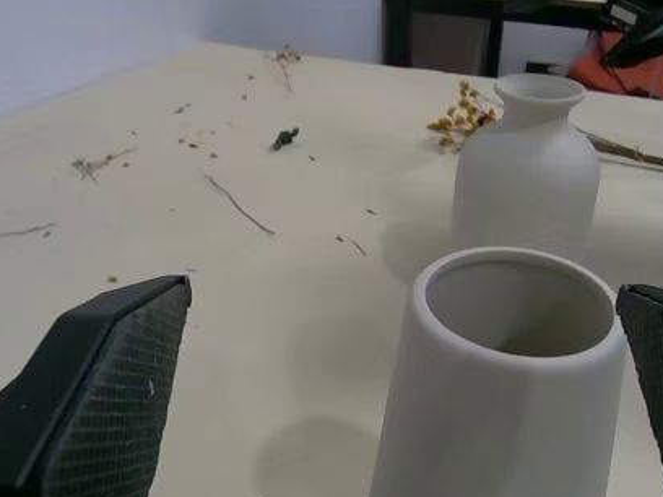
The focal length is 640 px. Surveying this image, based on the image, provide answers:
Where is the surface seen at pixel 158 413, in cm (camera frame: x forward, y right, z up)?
(8.8, -2.3, -2.3)

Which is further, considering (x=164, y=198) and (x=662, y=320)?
(x=164, y=198)

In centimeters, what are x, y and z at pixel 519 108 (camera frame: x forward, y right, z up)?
(31.3, 9.2, 6.9)

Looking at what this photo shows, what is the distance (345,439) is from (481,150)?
162 mm

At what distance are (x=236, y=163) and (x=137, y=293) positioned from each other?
486 millimetres

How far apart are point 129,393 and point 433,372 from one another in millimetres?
92

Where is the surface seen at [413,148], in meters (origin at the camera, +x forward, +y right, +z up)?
(0.595, 0.076, 0.093)

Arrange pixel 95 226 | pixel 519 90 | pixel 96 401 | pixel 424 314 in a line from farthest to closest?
pixel 95 226
pixel 519 90
pixel 424 314
pixel 96 401

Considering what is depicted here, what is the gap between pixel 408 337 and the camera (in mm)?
162

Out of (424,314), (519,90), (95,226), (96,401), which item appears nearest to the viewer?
(96,401)

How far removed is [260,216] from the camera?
477 millimetres

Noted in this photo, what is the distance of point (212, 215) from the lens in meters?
0.481

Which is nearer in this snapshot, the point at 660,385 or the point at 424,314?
the point at 660,385

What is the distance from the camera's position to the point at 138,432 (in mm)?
80

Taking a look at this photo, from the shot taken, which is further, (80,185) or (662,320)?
(80,185)

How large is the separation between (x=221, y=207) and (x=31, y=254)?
13.5 centimetres

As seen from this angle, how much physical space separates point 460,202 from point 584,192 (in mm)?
65

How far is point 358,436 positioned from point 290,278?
14.2 centimetres

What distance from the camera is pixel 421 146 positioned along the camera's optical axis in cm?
59.8

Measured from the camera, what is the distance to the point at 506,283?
187 mm

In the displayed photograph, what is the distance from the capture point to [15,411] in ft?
0.213

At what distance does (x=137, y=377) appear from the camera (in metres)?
0.080

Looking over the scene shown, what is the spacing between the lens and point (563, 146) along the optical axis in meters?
0.317
